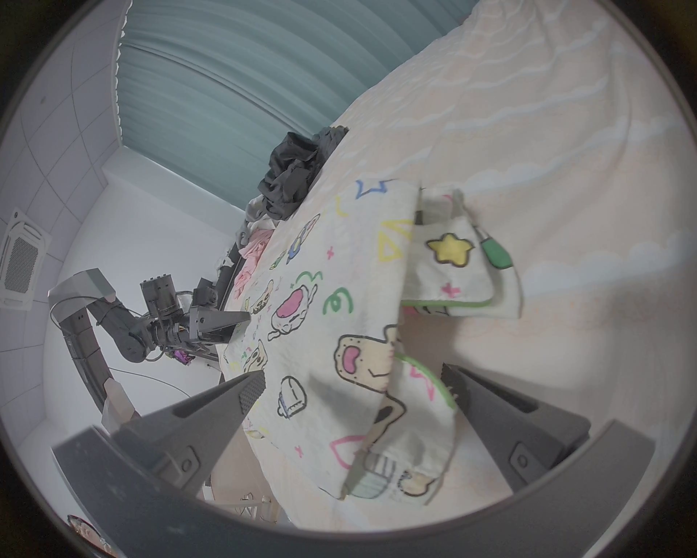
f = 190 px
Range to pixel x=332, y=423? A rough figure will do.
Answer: Roughly 8 centimetres
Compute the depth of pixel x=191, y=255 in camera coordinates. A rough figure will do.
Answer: Roughly 199 centimetres
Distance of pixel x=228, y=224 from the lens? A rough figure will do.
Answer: Roughly 227 centimetres
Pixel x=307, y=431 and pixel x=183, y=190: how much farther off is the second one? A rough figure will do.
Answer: Roughly 178 centimetres
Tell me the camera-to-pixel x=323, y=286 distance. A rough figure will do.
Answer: Roughly 11 centimetres
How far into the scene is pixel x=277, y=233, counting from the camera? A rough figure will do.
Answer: Roughly 61 centimetres
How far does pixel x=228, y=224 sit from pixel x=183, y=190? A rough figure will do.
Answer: Roughly 81 centimetres
